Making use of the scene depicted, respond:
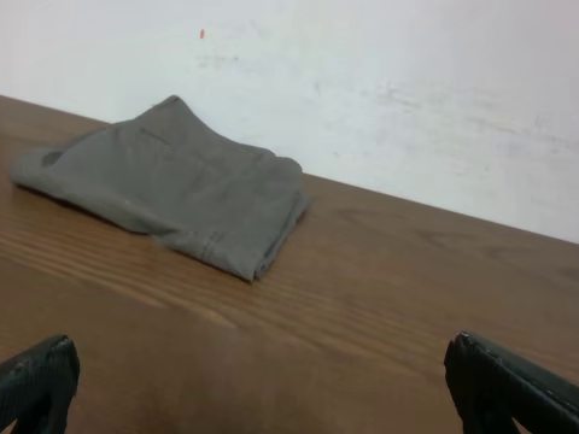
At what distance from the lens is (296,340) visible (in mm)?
324

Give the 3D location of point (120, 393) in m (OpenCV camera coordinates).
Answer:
(-0.111, 0.115, 0.247)

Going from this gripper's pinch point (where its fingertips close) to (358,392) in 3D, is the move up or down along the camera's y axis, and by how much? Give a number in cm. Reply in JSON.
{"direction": "down", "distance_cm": 9.8}

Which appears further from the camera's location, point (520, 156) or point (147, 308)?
point (520, 156)

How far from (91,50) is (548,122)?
0.65 metres

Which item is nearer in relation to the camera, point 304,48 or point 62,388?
point 62,388

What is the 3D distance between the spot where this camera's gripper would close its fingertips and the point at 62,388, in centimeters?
4.6

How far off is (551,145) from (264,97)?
1.316 ft

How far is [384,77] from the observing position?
535 mm

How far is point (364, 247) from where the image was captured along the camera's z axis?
1.552 feet

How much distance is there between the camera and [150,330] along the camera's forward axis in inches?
11.63

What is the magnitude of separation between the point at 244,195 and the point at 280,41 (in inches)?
8.97

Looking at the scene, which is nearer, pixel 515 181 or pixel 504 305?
pixel 504 305

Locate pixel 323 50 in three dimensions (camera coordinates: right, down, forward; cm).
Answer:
(4.5, -22.2, 52.4)

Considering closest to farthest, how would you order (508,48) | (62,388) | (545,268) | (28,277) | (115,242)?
(62,388) → (28,277) → (115,242) → (508,48) → (545,268)

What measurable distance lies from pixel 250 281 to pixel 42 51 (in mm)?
493

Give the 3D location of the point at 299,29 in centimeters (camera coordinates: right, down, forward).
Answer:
(1.3, -24.6, 51.4)

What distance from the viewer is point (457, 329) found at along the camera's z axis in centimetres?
38.7

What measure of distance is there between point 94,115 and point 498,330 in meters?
0.62

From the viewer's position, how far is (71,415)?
0.23 metres

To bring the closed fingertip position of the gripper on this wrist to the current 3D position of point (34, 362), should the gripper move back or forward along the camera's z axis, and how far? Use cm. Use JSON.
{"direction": "back", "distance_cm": 2.1}

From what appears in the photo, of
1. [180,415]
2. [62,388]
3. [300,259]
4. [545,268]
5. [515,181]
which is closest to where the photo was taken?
[62,388]

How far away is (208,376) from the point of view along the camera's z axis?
27.5 centimetres

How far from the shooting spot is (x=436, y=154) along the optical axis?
579 millimetres

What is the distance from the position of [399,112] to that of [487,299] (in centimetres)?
26.9

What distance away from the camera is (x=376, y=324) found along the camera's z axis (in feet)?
1.20

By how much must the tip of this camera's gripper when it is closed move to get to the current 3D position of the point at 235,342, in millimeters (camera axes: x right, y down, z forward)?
(-35, 65, 211)
